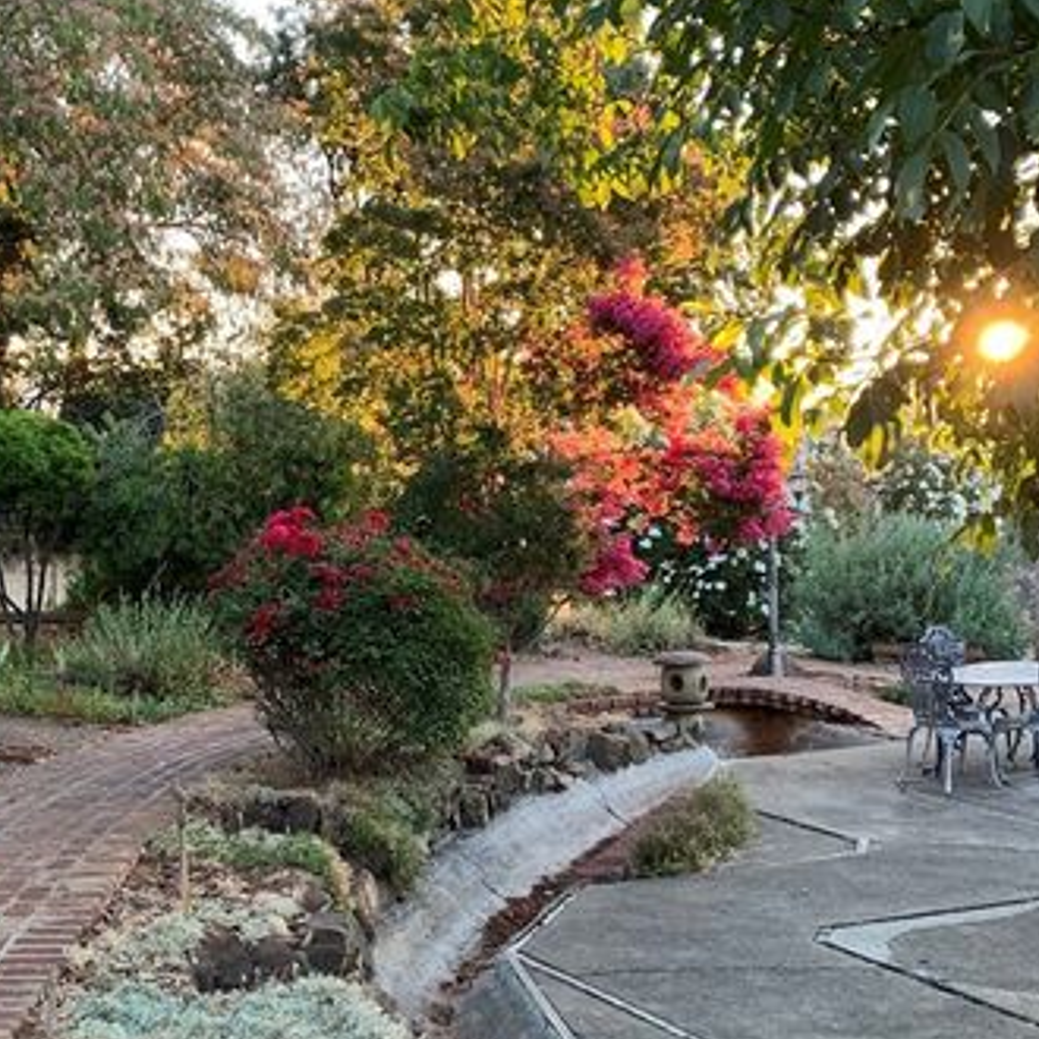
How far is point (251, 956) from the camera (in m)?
4.719
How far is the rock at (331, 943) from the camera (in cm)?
493.0
